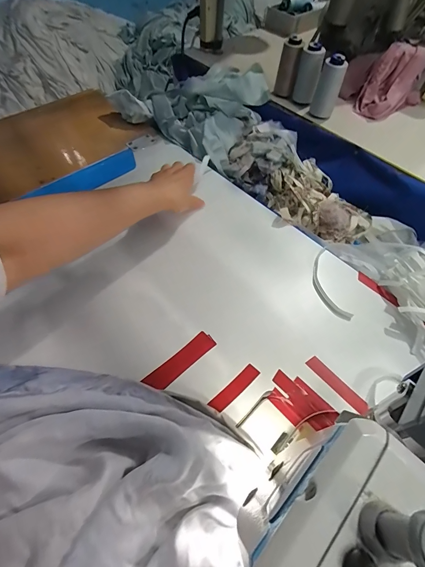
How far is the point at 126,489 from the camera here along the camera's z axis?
0.280m

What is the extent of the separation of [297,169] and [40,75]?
1.759 m

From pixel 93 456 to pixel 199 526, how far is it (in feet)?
0.396

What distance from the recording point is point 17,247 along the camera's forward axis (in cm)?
28.2

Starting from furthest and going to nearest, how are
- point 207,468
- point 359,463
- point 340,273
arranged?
point 340,273, point 207,468, point 359,463

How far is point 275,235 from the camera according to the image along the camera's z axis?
0.494 m

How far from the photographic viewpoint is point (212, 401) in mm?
359

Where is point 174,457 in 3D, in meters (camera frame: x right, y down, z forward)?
(-0.035, 0.160, 0.290)

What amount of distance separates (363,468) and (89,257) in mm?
427

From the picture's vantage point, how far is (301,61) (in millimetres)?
584

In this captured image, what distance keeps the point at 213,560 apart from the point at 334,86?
74.1cm

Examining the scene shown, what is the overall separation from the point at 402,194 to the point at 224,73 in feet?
1.688

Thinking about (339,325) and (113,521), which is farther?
(339,325)

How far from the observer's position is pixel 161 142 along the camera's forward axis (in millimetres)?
626

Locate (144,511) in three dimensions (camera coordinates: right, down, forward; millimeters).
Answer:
(-62, 208, 291)

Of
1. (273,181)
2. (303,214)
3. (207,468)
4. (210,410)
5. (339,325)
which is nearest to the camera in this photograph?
(207,468)

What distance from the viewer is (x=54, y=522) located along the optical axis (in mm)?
278

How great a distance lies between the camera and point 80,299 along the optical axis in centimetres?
42.5

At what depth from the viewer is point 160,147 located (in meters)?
0.619

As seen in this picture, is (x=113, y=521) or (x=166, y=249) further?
(x=166, y=249)

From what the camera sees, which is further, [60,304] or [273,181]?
[273,181]

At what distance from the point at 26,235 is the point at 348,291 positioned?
1.375 feet

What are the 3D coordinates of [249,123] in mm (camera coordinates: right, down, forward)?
(84, -363, 639)
